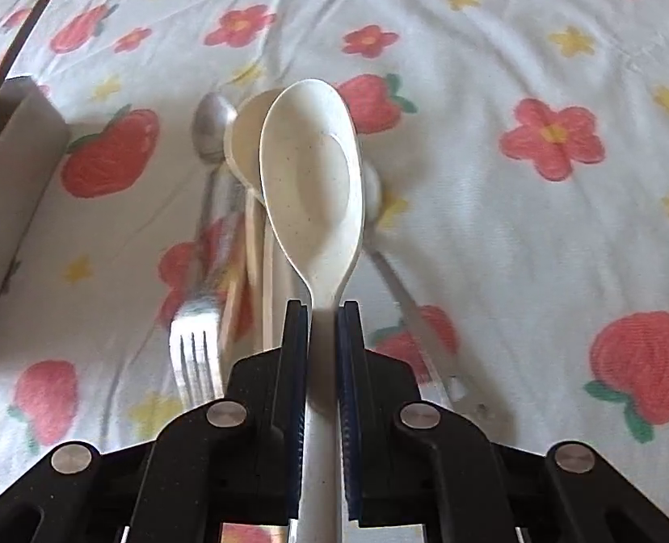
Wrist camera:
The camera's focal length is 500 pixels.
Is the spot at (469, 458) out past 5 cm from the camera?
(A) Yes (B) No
A
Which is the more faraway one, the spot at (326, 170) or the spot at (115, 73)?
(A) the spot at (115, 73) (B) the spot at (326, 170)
A
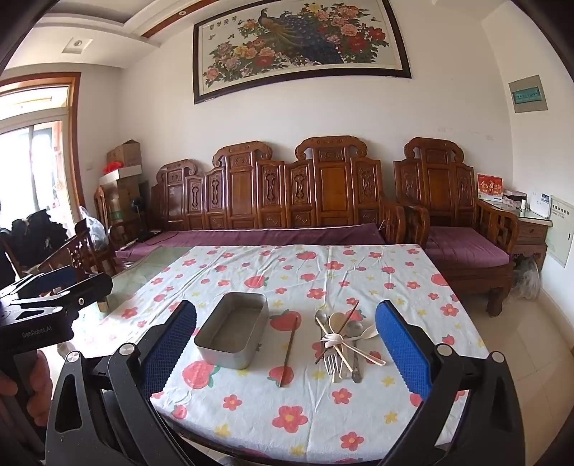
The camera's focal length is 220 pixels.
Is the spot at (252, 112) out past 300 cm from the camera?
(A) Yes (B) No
B
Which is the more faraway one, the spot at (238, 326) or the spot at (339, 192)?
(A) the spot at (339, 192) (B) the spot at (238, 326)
A
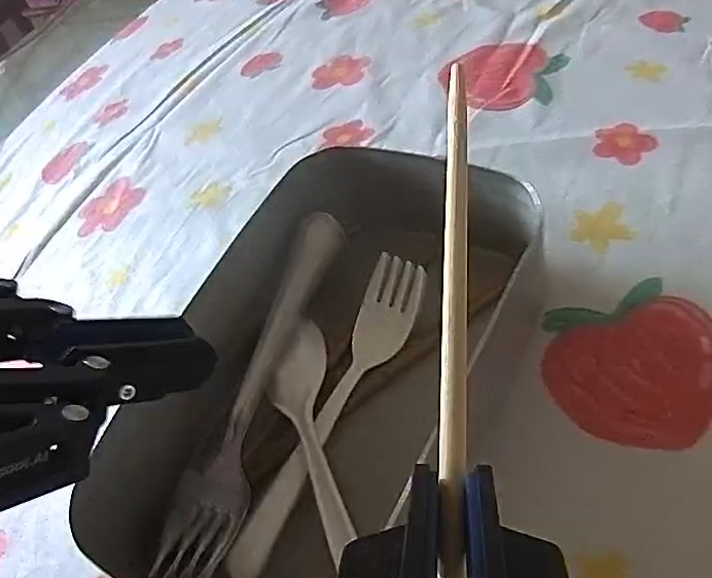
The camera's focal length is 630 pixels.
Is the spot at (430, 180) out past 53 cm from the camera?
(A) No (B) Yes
A
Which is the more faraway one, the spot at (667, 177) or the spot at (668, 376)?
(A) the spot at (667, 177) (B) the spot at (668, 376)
A
